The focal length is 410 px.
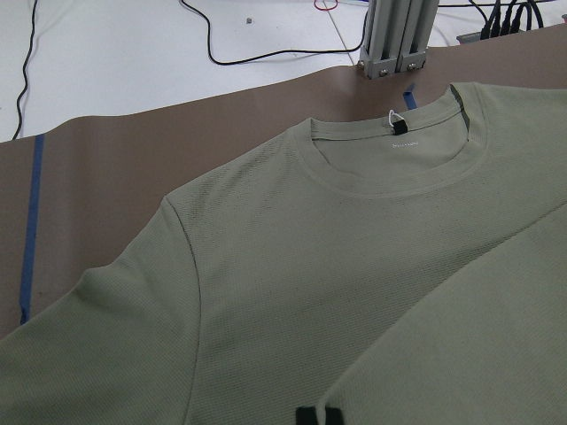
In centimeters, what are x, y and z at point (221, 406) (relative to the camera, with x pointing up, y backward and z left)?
(-14.3, -30.0, 4.7)

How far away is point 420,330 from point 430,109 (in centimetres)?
24.2

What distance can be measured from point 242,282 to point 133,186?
0.156 meters

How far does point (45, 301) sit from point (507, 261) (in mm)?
394

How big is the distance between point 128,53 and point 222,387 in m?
0.575

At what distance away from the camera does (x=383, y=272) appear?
1.135 ft

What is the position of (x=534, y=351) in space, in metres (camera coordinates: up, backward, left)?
(-0.105, -0.305, -0.187)

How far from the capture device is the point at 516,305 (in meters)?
0.324

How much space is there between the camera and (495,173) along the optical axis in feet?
1.275

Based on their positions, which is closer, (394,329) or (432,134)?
(394,329)

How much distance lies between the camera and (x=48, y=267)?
14.53 inches

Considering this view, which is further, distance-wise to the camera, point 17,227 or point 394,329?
point 17,227

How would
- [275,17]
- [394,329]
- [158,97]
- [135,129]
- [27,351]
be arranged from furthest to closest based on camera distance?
[275,17] > [158,97] > [135,129] > [27,351] > [394,329]

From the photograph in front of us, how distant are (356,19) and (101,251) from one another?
558 mm

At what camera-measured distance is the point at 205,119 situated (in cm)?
44.9

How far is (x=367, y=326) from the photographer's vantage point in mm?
323

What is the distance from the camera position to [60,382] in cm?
31.8

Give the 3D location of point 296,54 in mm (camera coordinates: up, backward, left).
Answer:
(250, -652, -19)

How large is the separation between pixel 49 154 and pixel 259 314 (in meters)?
0.291

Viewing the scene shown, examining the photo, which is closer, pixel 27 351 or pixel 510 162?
pixel 27 351

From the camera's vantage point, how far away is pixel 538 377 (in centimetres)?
29.6

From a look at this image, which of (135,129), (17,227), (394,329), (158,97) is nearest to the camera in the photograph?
(394,329)

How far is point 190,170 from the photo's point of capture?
41.6 centimetres
